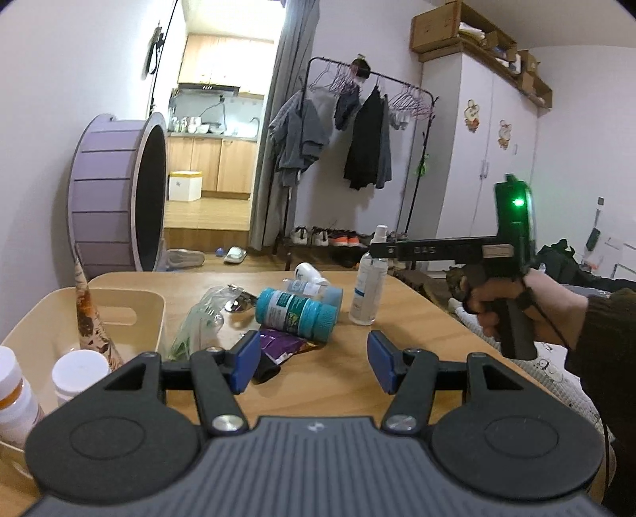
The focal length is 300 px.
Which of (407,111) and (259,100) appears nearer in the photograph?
(407,111)

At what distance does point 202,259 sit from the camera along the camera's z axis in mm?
1801

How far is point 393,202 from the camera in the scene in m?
2.37

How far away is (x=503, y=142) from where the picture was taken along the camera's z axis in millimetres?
1967

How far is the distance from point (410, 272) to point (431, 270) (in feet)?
0.79

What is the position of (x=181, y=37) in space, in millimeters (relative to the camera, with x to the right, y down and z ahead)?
(-1517, -2598, 2343)

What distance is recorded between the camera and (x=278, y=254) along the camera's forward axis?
2.10 meters

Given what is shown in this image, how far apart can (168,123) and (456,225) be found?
319.6cm

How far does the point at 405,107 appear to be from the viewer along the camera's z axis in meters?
1.89

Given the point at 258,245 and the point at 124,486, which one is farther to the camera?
the point at 258,245

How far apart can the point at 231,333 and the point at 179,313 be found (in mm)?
81

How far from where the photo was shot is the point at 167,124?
2.82 m

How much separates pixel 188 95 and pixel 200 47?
68.5cm

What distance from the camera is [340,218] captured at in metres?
2.27

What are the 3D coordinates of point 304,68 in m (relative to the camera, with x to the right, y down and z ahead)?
(-0.073, -1.357, 1.709)

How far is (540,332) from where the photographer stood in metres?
0.23
